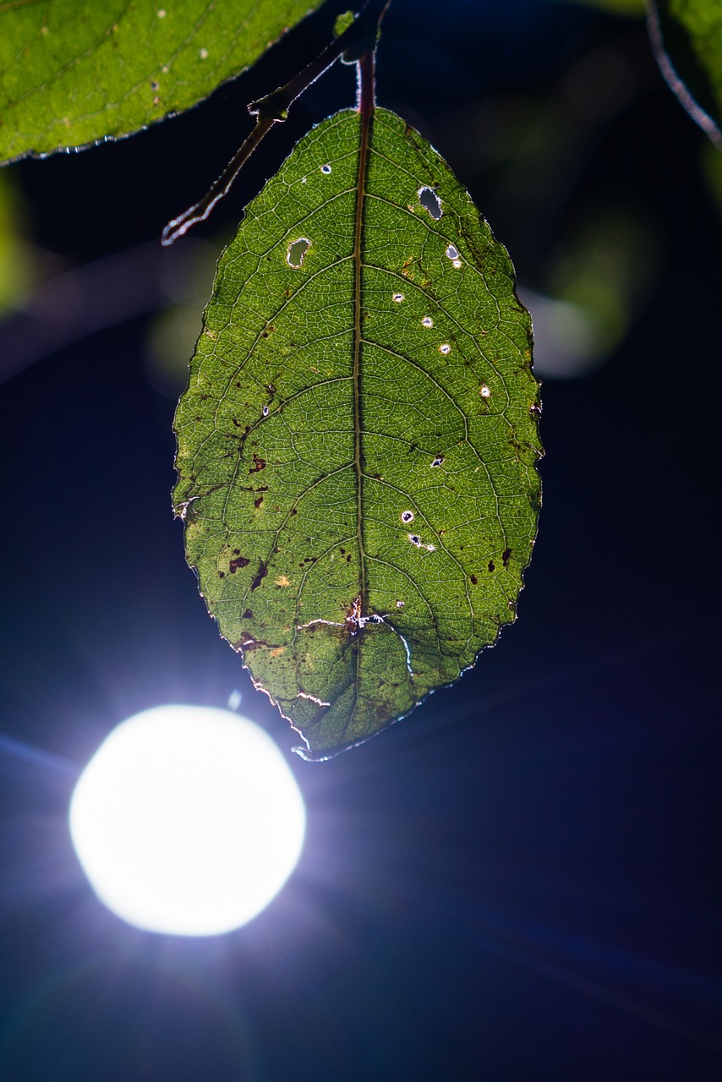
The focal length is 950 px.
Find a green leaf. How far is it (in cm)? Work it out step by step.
Position in the image: (360, 434)
Edge pixels: (347, 745), (378, 114)
Apparent size = sqrt((378 - 347)^2 + (745 - 114)^2) = 632 px
Actual size: about 7.2 cm
Depth = focal length * actual size / apparent size = 950 * 7.2 / 632 = 10.8 cm
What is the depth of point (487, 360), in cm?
10.4
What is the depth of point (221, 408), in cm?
10.7
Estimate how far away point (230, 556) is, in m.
0.11
